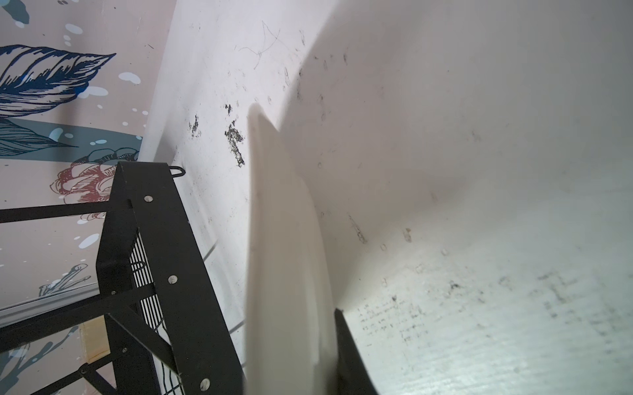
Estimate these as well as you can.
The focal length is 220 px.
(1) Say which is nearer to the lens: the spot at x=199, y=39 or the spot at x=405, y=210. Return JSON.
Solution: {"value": "spot at x=405, y=210"}
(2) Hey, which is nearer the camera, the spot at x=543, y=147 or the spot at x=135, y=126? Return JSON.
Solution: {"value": "spot at x=543, y=147"}
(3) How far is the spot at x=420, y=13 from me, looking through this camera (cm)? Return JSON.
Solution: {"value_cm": 12.3}
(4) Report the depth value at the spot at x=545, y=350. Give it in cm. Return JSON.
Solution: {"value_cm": 10.2}
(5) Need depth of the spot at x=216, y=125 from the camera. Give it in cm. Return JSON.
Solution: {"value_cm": 25.7}
